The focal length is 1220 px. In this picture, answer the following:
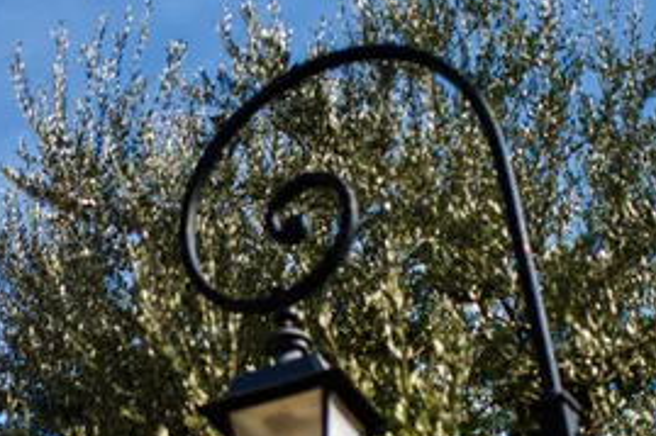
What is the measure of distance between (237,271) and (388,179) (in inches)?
68.8

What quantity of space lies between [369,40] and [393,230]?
3.13 m

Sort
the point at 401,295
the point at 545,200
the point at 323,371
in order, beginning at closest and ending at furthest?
the point at 323,371
the point at 401,295
the point at 545,200

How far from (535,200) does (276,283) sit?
263 centimetres

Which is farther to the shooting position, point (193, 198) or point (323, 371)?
point (193, 198)

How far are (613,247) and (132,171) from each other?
4871mm

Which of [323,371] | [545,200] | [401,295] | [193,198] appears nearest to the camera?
[323,371]

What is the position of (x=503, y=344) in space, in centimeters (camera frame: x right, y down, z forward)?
(151, 110, 1067)

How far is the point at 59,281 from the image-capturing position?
1161 cm

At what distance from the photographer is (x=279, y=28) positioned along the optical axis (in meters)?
14.0

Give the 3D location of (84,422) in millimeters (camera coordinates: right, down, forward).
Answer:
(-2237, 1881, 11016)

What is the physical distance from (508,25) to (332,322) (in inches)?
178

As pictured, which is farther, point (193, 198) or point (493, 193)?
point (493, 193)

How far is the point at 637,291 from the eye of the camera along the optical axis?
35.9 feet

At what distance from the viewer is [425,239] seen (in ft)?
37.2

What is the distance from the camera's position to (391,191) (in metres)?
11.8

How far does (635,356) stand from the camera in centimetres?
1031

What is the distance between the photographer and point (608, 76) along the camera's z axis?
42.6ft

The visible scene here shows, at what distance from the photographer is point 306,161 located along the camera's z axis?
41.9 ft

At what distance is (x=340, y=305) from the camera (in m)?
11.1

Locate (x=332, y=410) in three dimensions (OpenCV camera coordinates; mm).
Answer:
(17, 688, 4345)

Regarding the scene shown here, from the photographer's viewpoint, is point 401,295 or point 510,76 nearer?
point 401,295

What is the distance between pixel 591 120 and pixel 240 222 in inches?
146
